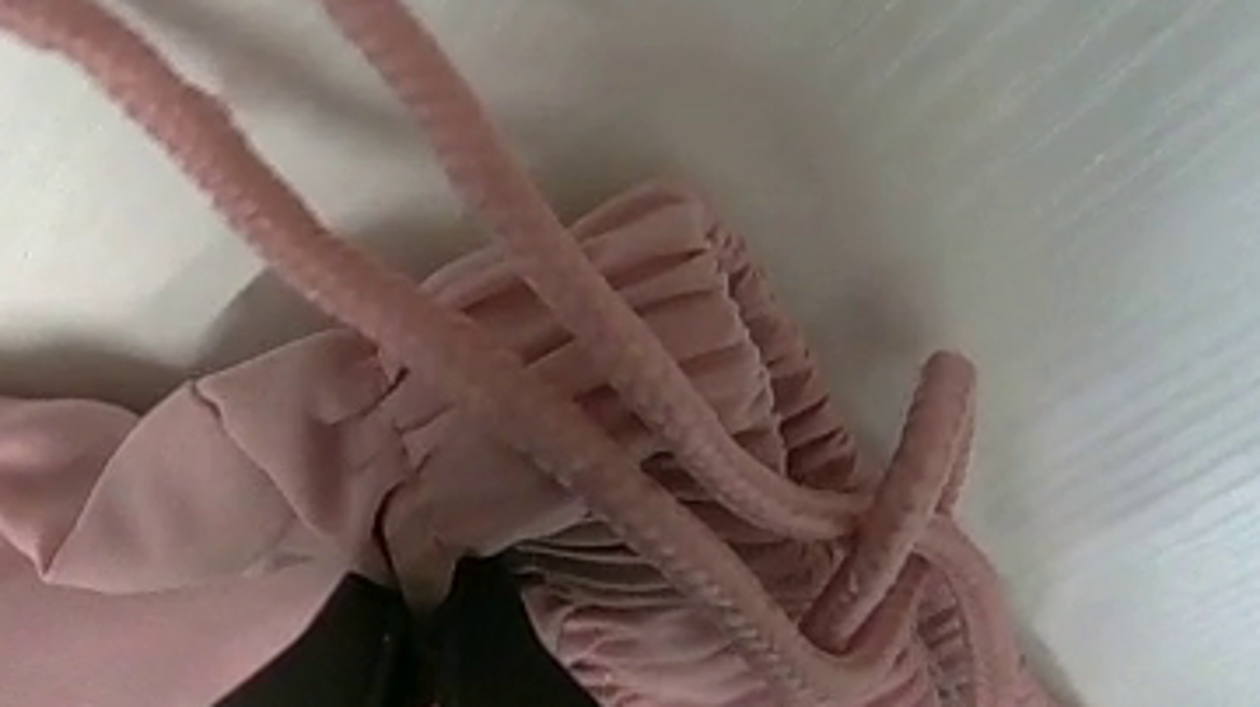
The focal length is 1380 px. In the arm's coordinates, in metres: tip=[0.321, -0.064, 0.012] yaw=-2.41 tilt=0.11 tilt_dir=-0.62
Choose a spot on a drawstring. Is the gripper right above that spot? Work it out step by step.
Drawstring: pixel (99, 47)
Where the gripper would land: (439, 514)
Offset right in the image: about -0.026 m
Offset up in the image: about 0.061 m
Image right, in the arm's axes = (cos(yaw), sin(yaw)) = (cos(-2.41), sin(-2.41)) = (-0.744, -0.668)
Image up, in the arm's axes = (-sin(yaw), cos(yaw)) = (0.668, -0.744)
Move = offset right * image right + offset up * image up = -0.026 * (-0.744, -0.668) + 0.061 * (0.668, -0.744) = (0.060, -0.028) m
Target = tip + move = (0.321, -0.064) + (0.060, -0.028) = (0.381, -0.092) m
Length of the move = sqrt(0.060^2 + (-0.028)^2) = 0.066 m
Lined up (within 0.02 m)? 0.066 >= 0.02, so no
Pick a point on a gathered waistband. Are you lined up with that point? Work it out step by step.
Gathered waistband: pixel (726, 337)
Where the gripper would land: (439, 514)
Offset right in the image: about 0.026 m
Offset up in the image: about 0.035 m
Image right, in the arm's axes = (cos(yaw), sin(yaw)) = (cos(-2.41), sin(-2.41)) = (-0.744, -0.668)
Image up, in the arm's axes = (-sin(yaw), cos(yaw)) = (0.668, -0.744)
Move = offset right * image right + offset up * image up = 0.026 * (-0.744, -0.668) + 0.035 * (0.668, -0.744) = (0.004, -0.043) m
Target = tip + move = (0.321, -0.064) + (0.004, -0.043) = (0.325, -0.107) m
Length of the move = sqrt(0.004^2 + (-0.043)^2) = 0.043 m
Lined up (within 0.02 m)? 0.043 >= 0.02, so no
